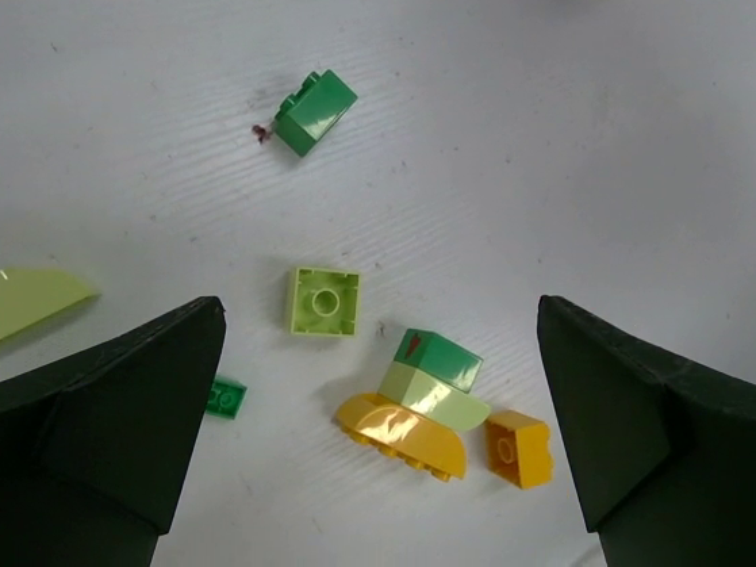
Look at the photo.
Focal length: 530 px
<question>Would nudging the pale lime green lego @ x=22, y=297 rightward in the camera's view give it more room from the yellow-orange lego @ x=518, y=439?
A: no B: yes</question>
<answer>A</answer>
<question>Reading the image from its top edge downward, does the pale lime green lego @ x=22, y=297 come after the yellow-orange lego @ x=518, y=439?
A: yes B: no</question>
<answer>B</answer>
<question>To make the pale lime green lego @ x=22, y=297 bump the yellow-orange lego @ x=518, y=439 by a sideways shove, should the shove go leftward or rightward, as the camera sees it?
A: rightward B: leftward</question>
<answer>A</answer>
